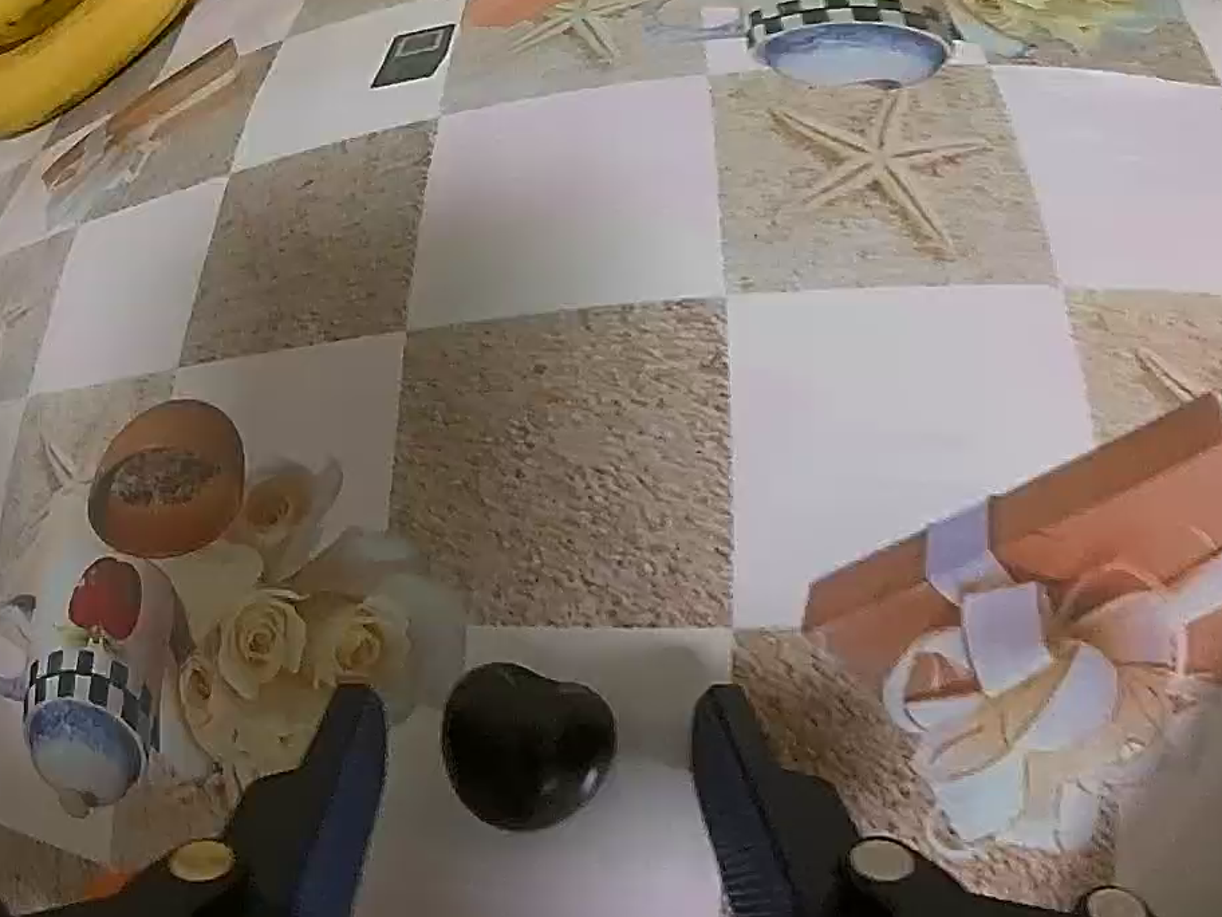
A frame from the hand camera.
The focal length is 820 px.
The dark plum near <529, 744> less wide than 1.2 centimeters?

no

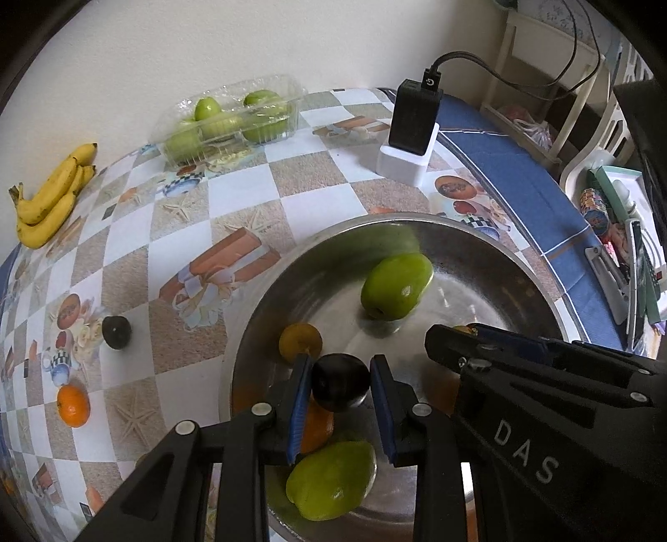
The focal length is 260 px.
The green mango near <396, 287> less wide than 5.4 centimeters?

yes

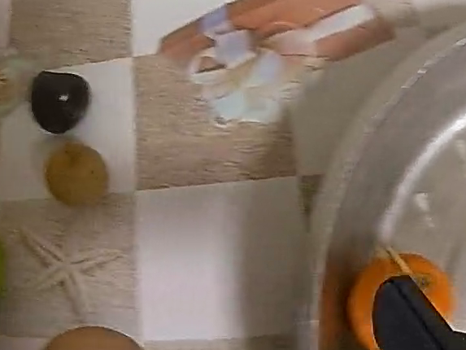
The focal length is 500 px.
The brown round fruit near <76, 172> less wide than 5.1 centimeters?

yes

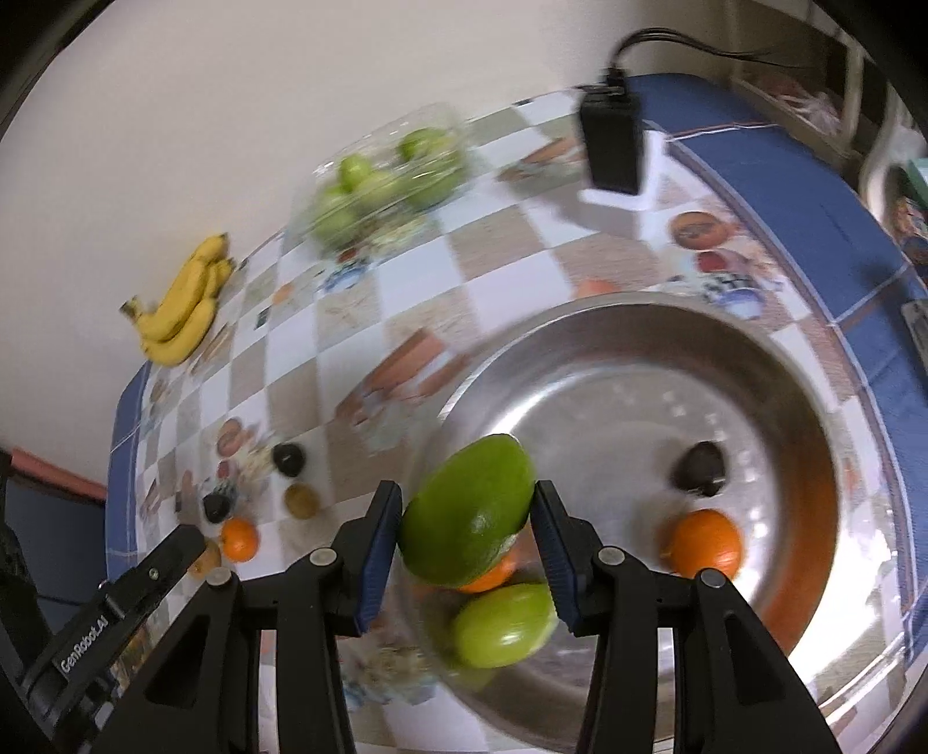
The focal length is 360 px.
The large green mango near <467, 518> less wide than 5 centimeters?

yes

